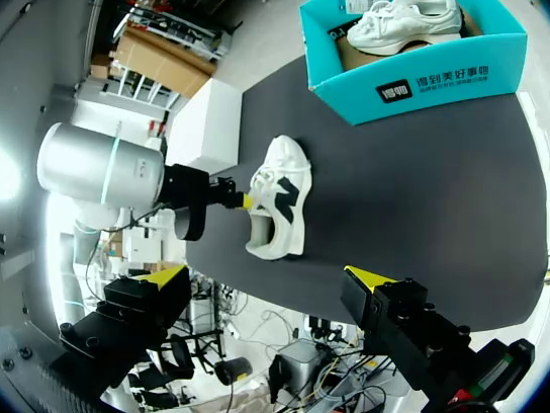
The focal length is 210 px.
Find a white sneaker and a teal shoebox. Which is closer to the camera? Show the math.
White sneaker: at (280, 185), depth ≈ 45.4 cm
Teal shoebox: at (408, 74), depth ≈ 22.9 cm
Depths: 22.9 < 45.4
Closer: teal shoebox
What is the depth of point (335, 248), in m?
0.413
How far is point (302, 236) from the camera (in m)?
0.470
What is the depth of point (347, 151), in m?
0.421
